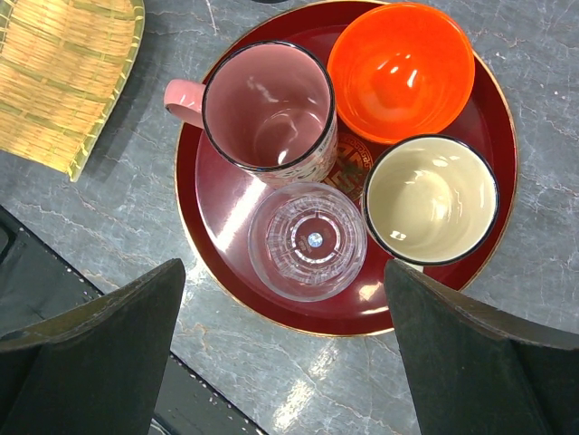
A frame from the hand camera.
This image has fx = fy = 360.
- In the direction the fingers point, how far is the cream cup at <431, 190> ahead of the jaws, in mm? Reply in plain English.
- Projected onto the approach axis, the distance from the fingertips to the cream cup at <431, 190> comes to 137mm.
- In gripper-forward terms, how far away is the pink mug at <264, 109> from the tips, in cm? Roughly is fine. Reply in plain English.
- Depth-wise, along the approach, the pink mug at <264, 109> lies in front of the fingers by 19cm.
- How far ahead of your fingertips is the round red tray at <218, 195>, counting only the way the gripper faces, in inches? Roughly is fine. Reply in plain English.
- For the fingertips to be even with the round red tray at <218, 195>, the arm must advance 6in.
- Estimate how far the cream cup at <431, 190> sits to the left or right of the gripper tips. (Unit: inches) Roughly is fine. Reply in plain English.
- The TCP must translate sideways to align with the cream cup at <431, 190>, by 5in right.
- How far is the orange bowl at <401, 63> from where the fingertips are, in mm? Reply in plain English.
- The orange bowl at <401, 63> sits 230mm from the gripper's fingertips.
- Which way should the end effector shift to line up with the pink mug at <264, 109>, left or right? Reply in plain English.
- To grasp the pink mug at <264, 109>, the jaws have to slide left.
